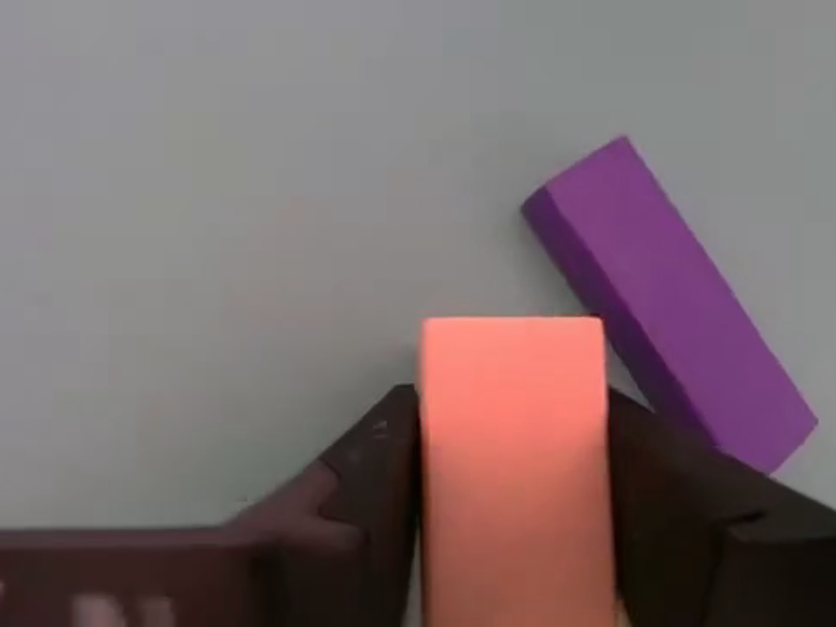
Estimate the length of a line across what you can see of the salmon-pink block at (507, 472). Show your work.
True size ≈ 2.9 cm
Edges: (423, 474), (608, 470)
Size in the image = √((608 − 423)² + (474 − 470)²) = 185 px
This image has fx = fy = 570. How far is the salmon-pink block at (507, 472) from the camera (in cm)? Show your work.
Distance from the camera = focal length × true size / size in the image = 570 × 2.9 / 185 = 8.9 cm
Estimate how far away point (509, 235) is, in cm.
12.0
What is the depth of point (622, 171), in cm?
11.5
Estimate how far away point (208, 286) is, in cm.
10.4
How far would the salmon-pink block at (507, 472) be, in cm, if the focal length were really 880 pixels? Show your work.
Distance from the camera = focal length × true size / size in the image = 880 × 2.9 / 185 = 13.8 cm
